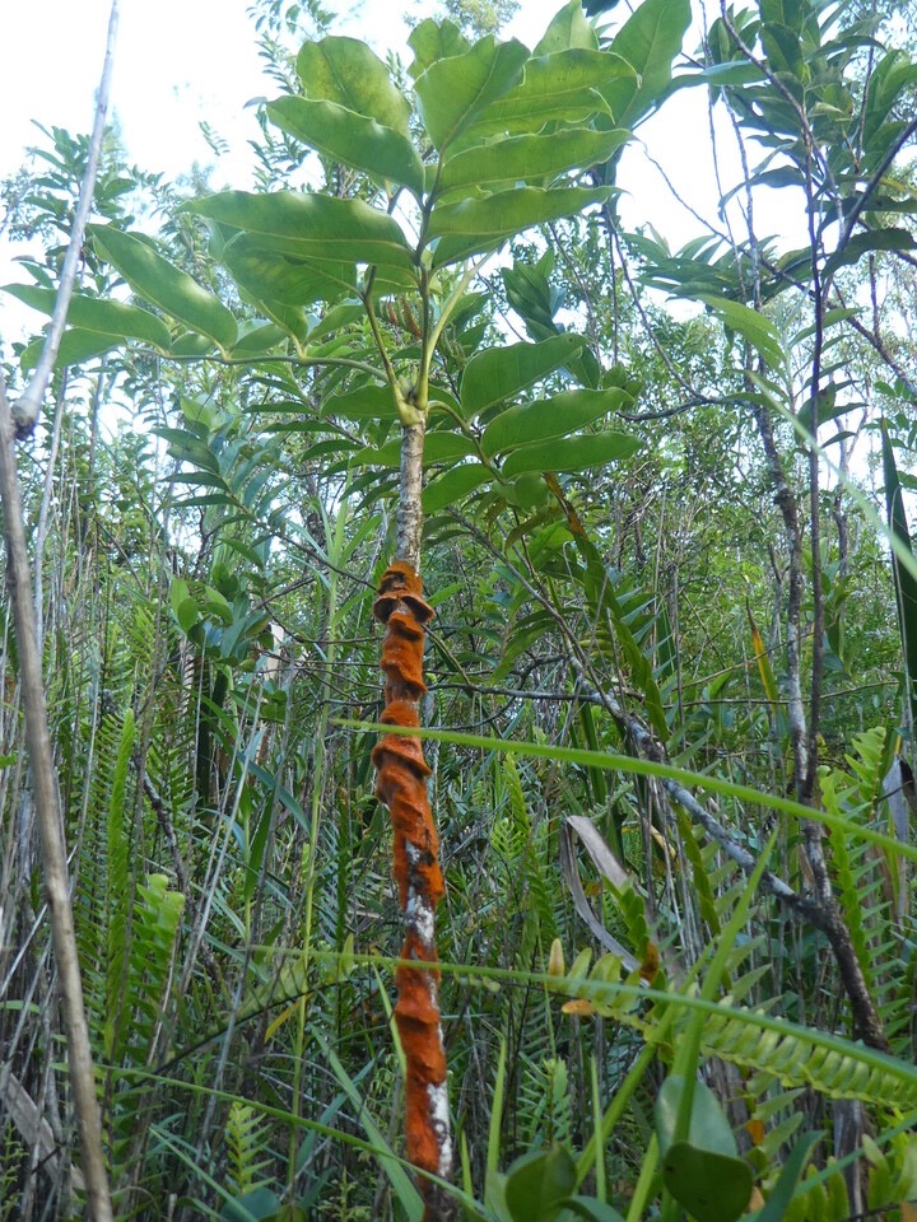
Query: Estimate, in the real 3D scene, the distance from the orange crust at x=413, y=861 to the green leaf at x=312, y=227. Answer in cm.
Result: Approximately 36.6 centimeters.
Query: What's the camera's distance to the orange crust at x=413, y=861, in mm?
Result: Roughly 682 millimeters from the viewpoint.
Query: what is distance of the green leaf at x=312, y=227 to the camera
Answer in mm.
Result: Looks like 728 millimeters.
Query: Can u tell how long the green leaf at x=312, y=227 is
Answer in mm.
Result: I'd guess 132 millimeters.
